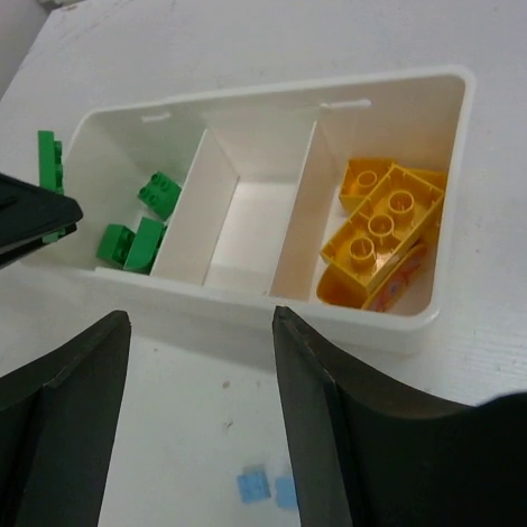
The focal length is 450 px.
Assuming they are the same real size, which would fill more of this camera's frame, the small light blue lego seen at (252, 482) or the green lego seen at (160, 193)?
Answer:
the small light blue lego
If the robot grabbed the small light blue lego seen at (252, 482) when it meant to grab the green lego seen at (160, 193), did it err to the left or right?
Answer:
right
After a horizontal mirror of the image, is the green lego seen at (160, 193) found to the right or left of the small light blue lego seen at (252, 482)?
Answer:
right
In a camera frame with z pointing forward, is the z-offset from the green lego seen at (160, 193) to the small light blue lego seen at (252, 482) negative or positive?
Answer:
negative
